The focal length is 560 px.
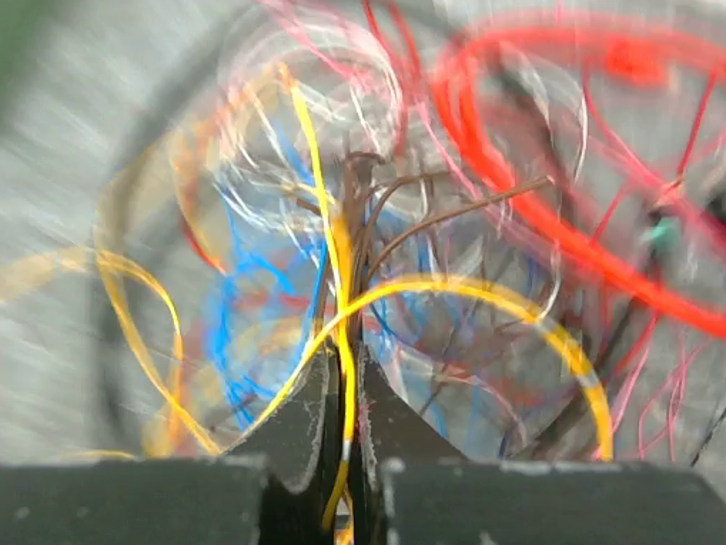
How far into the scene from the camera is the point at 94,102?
0.386 meters

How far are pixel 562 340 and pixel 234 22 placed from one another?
0.977 ft

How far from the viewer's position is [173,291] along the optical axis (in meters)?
0.338

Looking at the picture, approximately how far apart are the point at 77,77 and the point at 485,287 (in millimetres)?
322

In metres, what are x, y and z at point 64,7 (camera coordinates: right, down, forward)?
(-0.223, -0.198, 0.412)

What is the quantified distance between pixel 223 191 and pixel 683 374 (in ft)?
0.911

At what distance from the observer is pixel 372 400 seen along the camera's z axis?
0.101 metres

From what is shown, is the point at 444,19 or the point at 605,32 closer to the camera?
the point at 605,32

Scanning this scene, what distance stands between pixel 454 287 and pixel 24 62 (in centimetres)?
34.9

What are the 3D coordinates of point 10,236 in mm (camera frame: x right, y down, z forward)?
(-238, -25, 370)

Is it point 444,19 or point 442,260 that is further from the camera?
point 444,19

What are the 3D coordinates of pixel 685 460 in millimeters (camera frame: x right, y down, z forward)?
(156, 91, 270)

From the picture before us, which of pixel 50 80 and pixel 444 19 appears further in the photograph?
pixel 50 80

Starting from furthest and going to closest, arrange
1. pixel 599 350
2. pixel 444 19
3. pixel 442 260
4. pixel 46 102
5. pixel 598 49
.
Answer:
pixel 46 102 > pixel 444 19 > pixel 598 49 > pixel 442 260 > pixel 599 350

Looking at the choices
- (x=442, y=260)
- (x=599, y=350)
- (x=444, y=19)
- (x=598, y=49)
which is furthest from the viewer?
(x=444, y=19)

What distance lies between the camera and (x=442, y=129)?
1.084 ft

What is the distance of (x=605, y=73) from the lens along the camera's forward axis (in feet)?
1.073

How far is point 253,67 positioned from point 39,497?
37.3cm

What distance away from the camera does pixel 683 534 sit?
31mm

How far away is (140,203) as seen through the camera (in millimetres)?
359

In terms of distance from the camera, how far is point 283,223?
335mm

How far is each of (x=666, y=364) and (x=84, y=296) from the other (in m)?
0.338

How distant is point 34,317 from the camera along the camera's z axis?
0.351m
